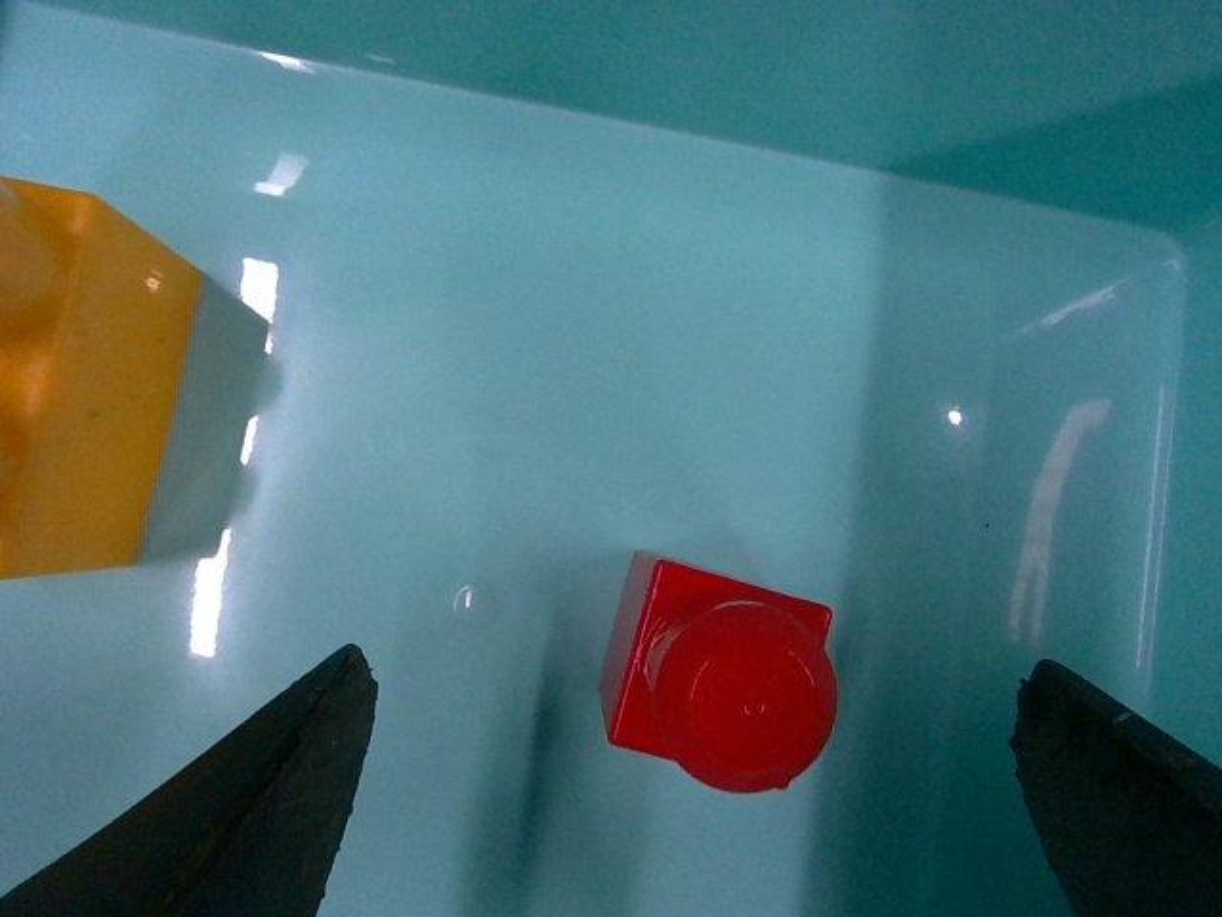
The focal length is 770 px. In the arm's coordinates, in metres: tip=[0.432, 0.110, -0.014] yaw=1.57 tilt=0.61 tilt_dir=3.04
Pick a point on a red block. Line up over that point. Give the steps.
Red block: at (718, 679)
Where the gripper would land: (683, 644)
Gap right in the image ~ 0.005 m
Gap up in the image ~ -0.005 m
Image right, in the arm's axes = (cos(yaw), sin(yaw)) = (cos(1.57), sin(1.57)) = (0.001, 1.000)
Image up, in the arm's axes = (-sin(yaw), cos(yaw)) = (-1.000, 0.001)
Move = gap right * image right + gap up * image up = 0.005 * (0.001, 1.000) + (-0.005) * (-1.000, 0.001) = (0.005, 0.005) m
New position = tip + move = (0.432, 0.110) + (0.005, 0.005) = (0.437, 0.115) m
Distance to move = sqrt(0.005**2 + 0.005**2) = 0.007 m
Lined up before the move (within 0.02 m)? 0.007 < 0.02, so yes
